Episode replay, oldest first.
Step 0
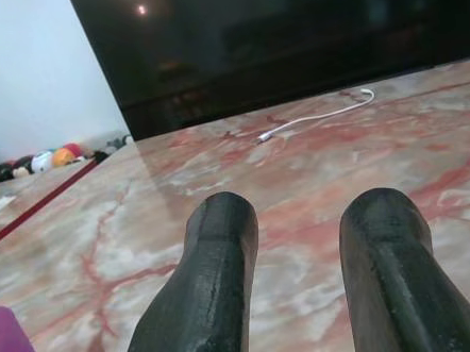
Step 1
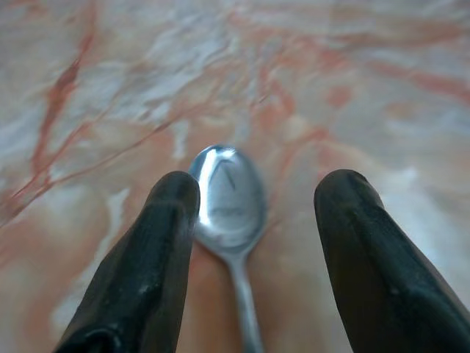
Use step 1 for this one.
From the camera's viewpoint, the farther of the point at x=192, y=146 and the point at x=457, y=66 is the point at x=457, y=66.
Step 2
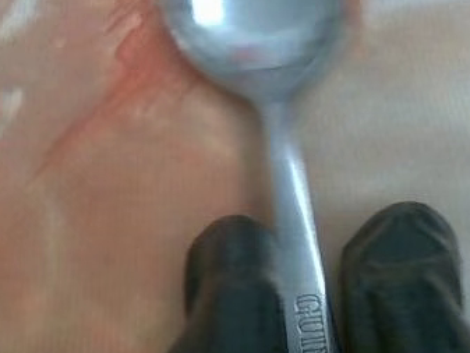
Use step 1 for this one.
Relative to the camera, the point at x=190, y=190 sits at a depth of 9.5 centimeters.
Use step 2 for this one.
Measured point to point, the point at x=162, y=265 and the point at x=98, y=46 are 6.4 centimeters apart.
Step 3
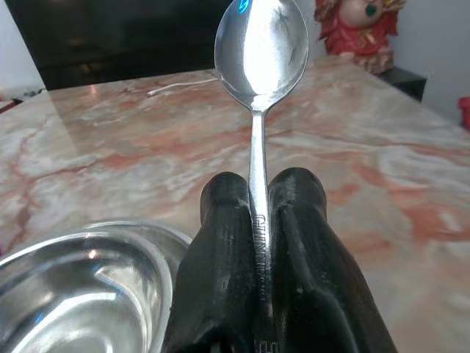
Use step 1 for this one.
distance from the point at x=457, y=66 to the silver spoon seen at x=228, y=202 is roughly 22.5 centimeters
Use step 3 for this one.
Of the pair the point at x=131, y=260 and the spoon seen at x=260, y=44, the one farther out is the point at x=131, y=260.
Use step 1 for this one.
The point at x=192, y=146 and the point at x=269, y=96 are 7.3 centimeters apart.
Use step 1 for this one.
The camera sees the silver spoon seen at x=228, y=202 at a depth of 14.3 centimeters.
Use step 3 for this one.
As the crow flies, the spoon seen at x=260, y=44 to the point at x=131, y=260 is 15.6 centimeters.
